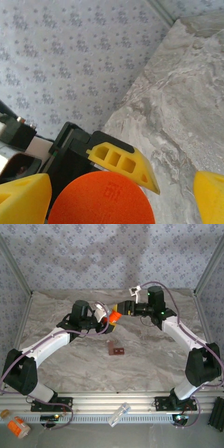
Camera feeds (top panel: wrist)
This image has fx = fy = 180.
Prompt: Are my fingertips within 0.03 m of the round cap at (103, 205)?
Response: Yes.

